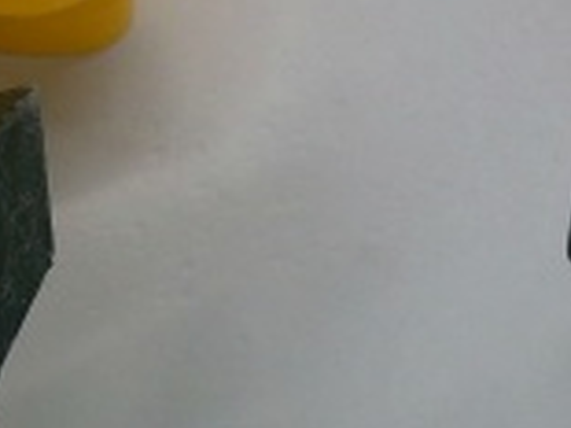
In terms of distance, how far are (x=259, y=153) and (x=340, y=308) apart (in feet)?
0.128

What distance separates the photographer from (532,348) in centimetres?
17.8

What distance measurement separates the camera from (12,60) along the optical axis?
174mm

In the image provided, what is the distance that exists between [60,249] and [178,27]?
62 millimetres

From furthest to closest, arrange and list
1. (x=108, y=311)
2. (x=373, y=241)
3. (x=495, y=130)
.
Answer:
(x=495, y=130)
(x=373, y=241)
(x=108, y=311)

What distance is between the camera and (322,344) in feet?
0.545

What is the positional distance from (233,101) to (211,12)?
0.084 feet

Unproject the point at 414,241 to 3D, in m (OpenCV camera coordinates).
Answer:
(0.029, 0.006, 0.181)

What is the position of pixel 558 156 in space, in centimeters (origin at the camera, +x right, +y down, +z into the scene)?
(6.8, -1.5, 20.2)

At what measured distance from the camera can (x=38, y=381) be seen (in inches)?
5.87

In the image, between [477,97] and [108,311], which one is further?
[477,97]

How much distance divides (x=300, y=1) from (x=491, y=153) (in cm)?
6.1

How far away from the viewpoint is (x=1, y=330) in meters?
0.092

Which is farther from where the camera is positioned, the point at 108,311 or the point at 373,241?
the point at 373,241

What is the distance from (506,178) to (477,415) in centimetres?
5.8

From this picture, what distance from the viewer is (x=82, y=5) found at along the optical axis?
0.543 ft

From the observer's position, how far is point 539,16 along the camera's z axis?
22.1 cm

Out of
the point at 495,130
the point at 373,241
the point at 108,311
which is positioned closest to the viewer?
the point at 108,311

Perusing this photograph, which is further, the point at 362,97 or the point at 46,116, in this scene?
the point at 362,97

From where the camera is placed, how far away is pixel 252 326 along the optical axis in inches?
6.45

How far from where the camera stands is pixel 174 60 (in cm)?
18.5

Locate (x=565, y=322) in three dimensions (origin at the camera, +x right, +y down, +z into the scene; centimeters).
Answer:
(6.2, 2.4, 18.3)
